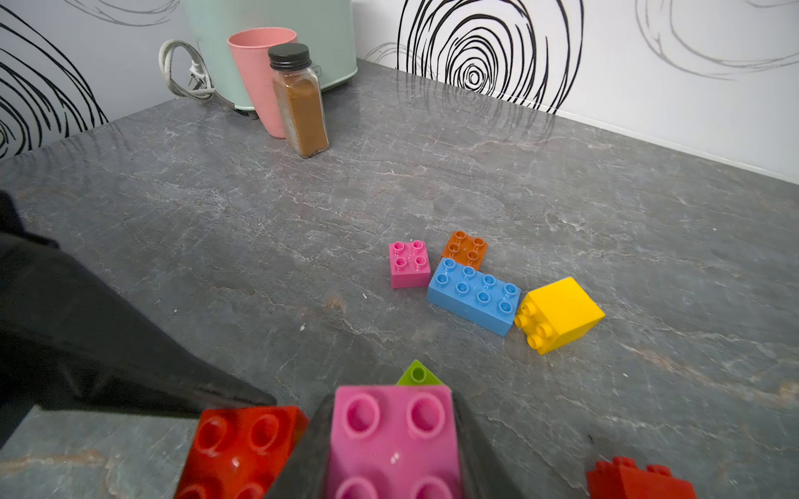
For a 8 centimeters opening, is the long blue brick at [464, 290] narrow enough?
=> Yes.
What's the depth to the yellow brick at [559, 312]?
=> 18.6 centimeters.
